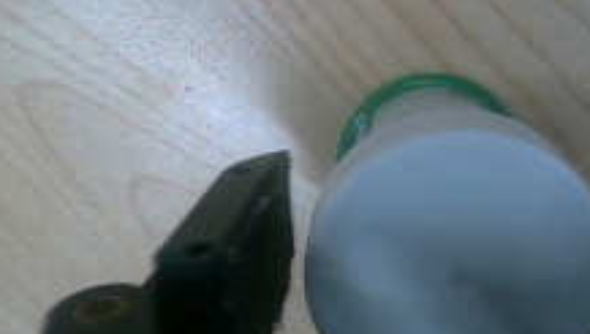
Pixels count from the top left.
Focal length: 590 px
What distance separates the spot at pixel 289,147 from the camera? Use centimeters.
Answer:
About 12.9 centimeters from the camera.
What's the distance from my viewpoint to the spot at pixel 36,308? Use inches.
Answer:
The spot at pixel 36,308 sits about 5.9 inches away.
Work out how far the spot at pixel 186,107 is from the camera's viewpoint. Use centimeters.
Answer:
That's 13.0 centimeters.
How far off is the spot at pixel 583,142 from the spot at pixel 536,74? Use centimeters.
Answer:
Approximately 1.8 centimeters.
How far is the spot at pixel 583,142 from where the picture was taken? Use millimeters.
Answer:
Looks like 119 millimeters.
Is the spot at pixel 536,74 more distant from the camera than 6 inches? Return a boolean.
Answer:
False
